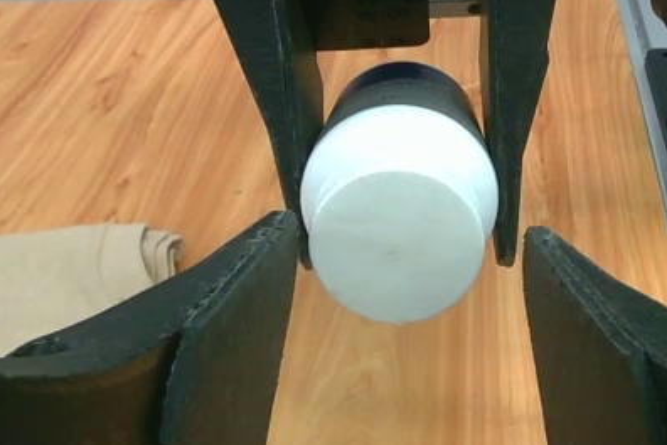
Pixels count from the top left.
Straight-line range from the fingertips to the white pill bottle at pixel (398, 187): 1.6 centimetres.
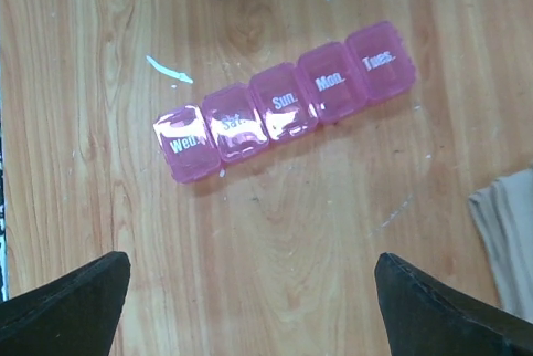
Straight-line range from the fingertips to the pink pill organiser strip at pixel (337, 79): 13.2 centimetres.
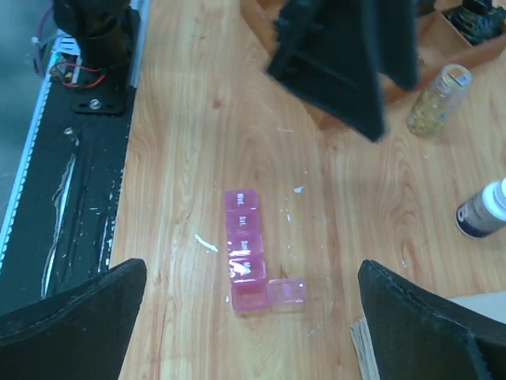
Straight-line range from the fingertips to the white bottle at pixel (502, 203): 36.6 centimetres.
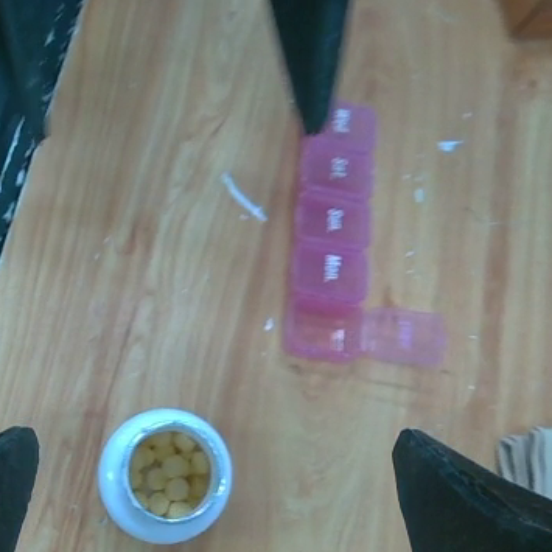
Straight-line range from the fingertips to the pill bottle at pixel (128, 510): 7.4 centimetres.
